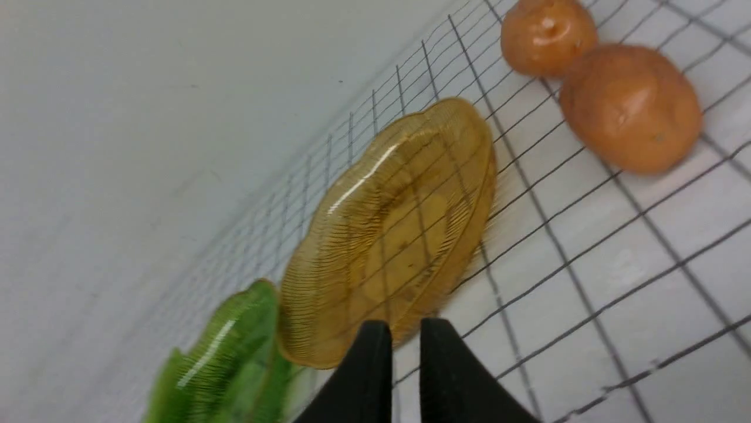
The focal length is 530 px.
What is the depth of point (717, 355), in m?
0.216
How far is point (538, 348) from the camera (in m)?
0.286
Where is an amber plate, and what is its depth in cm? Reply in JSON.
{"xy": [382, 256], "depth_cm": 47.0}
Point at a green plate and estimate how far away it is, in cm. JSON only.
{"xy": [220, 385], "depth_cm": 58.4}
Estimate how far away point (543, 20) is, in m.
0.374
